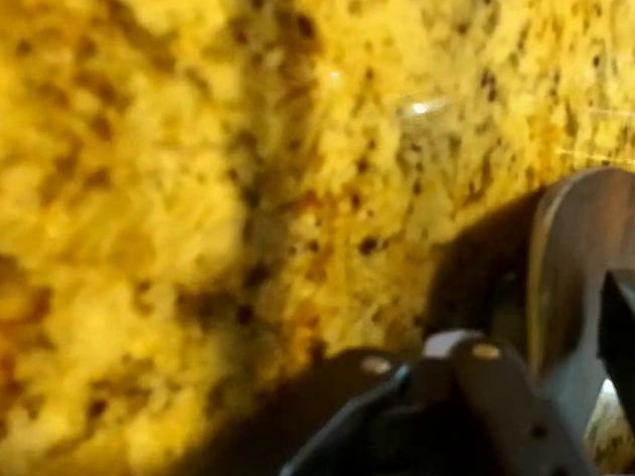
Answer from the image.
Q: Pick the nearer of the spatula at x=622, y=214 and point x=258, y=328.
A: point x=258, y=328
Q: Range to point x=221, y=191 (centimeters)?
A: 11.1
Q: How far is point x=68, y=389 from me, looking through this camera (centimeters)?
A: 10.1
